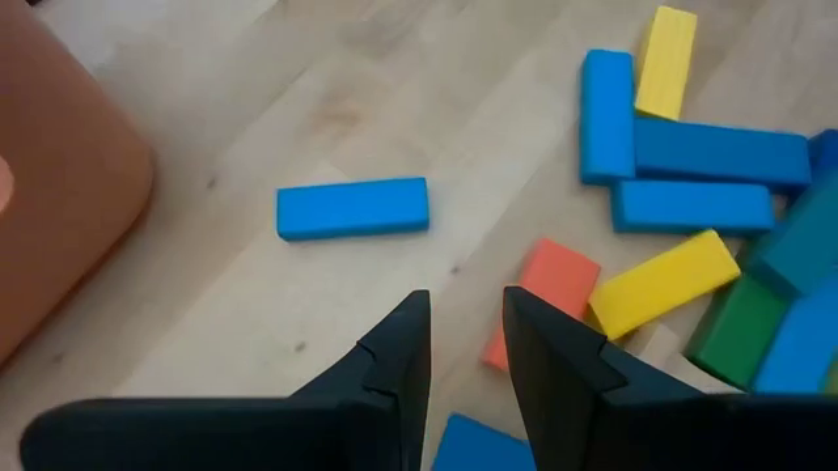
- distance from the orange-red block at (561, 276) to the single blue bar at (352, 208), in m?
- roughly 0.102 m
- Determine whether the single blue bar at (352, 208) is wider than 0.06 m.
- no
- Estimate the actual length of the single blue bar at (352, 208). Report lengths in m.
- roughly 0.074 m
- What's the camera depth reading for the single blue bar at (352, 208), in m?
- roughly 0.207 m
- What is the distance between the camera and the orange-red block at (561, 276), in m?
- roughly 0.187 m
